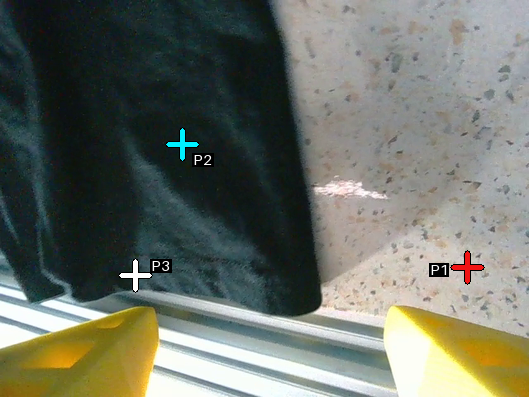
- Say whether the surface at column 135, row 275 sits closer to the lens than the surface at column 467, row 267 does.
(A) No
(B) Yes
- A
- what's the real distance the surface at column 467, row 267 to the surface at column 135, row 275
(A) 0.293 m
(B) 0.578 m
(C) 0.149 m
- C
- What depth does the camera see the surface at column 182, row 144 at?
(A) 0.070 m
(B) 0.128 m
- B
